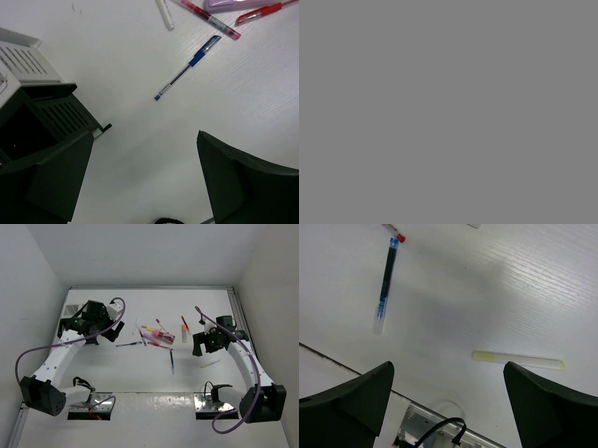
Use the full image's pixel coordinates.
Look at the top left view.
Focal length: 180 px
> How much left-right adjustment before the fingers are lined up with the blue pen at [187, 70]?
Right 7.1 cm.
> How much left-right adjustment before the fingers are lined up with the white perforated bin at [23, 61]?
Left 18.6 cm.
> Compute the distance along the gripper's forward axis from the finger tips to the blue pen at [187, 70].
Roughly 17.9 cm.
